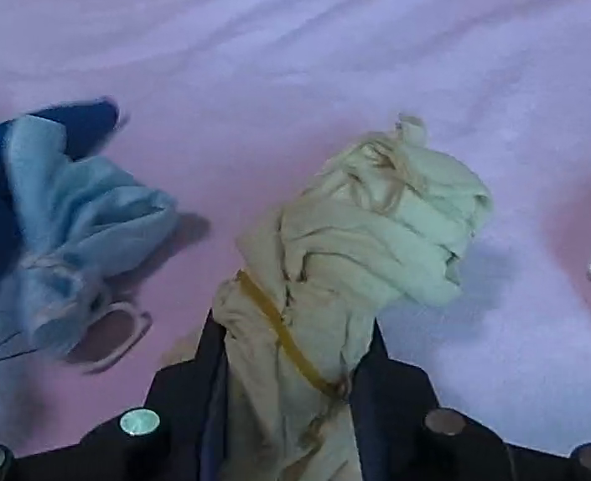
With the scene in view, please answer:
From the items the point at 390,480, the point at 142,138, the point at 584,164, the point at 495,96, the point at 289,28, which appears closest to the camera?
the point at 390,480

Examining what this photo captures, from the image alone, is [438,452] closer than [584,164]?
Yes

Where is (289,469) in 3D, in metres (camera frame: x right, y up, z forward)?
(-0.001, -0.048, 0.099)

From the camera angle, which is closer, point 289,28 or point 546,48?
point 546,48

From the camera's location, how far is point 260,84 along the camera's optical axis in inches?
8.57

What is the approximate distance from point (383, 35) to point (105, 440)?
0.209 m

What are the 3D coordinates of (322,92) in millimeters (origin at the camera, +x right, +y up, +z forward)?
(11, 61, 207)

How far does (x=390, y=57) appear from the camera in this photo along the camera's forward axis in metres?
0.213

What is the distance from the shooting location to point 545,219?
0.152m

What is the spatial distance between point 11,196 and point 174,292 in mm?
63

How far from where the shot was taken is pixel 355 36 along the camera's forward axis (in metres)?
0.227

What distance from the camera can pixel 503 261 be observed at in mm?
148

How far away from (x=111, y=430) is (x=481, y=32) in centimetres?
22.0

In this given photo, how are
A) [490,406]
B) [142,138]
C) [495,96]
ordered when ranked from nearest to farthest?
[490,406], [495,96], [142,138]

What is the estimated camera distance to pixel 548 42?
202 millimetres

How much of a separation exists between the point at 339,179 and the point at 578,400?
0.088 m

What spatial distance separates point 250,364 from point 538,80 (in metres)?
0.168

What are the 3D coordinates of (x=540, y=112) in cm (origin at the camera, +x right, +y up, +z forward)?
(9.5, 4.8, 17.9)

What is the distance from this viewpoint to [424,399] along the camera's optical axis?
0.089 m

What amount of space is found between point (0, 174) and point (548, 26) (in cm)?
24.1

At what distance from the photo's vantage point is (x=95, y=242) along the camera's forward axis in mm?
152

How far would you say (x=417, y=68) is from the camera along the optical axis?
0.206 m
